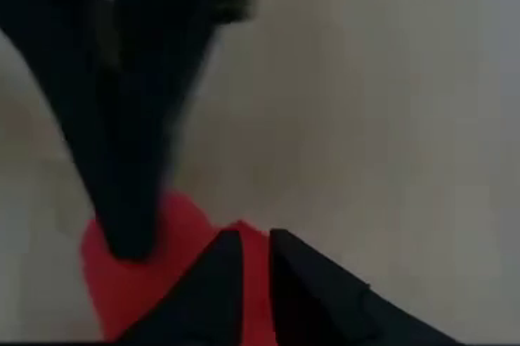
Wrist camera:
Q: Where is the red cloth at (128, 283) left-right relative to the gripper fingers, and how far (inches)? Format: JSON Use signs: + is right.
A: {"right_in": -1.4}
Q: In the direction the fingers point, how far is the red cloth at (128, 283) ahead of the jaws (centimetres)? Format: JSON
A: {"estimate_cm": 2.0}
